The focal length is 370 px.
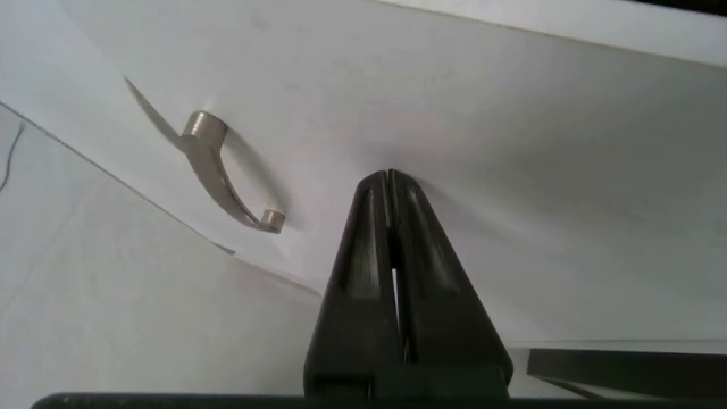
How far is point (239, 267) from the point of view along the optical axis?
0.870 m

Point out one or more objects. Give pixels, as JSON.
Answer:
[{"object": "white door", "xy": [534, 125]}, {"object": "handle", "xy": [209, 170]}]

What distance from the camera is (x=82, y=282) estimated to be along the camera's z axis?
0.883m

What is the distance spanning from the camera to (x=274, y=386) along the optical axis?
780 mm
